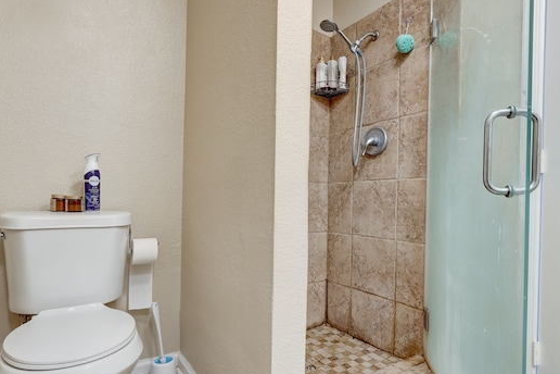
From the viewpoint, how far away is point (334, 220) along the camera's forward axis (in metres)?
1.91

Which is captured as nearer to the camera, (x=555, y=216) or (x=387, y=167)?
(x=555, y=216)

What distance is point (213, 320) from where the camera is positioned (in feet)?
3.83

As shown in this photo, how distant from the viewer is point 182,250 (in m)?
1.51

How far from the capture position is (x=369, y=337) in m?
1.64

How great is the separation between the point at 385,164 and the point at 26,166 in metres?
1.53

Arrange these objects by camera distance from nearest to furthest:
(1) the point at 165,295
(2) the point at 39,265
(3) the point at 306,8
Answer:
(3) the point at 306,8
(2) the point at 39,265
(1) the point at 165,295

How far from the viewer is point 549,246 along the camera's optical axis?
3.74ft

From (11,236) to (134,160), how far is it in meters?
0.51

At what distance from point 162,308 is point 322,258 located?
3.07 feet

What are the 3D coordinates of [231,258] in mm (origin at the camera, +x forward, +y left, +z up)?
(1050, 157, -235)

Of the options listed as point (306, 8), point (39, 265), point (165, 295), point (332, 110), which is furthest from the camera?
point (332, 110)

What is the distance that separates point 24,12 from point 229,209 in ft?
3.52

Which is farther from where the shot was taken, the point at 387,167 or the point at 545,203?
the point at 387,167

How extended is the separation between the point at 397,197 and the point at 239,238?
2.94ft

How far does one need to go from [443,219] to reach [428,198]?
15 cm

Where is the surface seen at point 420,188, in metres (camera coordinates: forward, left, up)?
(1.46, -0.65, -0.01)

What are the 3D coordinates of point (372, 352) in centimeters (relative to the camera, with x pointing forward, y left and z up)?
(155, -47, -83)

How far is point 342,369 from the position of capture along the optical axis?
1400 millimetres

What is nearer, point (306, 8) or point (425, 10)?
point (306, 8)

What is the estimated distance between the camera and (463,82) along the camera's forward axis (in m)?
1.17

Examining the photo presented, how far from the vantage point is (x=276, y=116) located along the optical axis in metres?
0.85

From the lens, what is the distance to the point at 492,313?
934 millimetres
